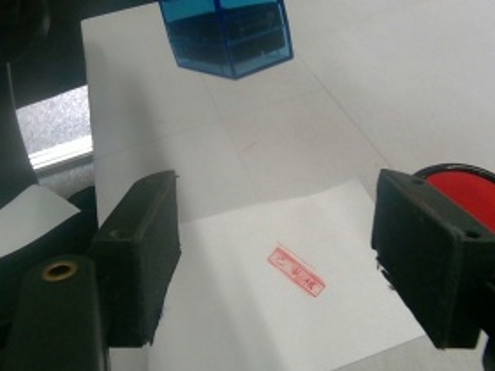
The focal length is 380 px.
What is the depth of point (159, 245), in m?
0.084
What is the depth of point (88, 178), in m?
1.221
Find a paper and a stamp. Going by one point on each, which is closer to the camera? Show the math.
Paper: at (34, 213), depth ≈ 29.9 cm
Stamp: at (282, 261), depth ≈ 22.3 cm
Compare the depths: 22.3 < 29.9
Answer: stamp
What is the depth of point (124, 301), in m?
0.072
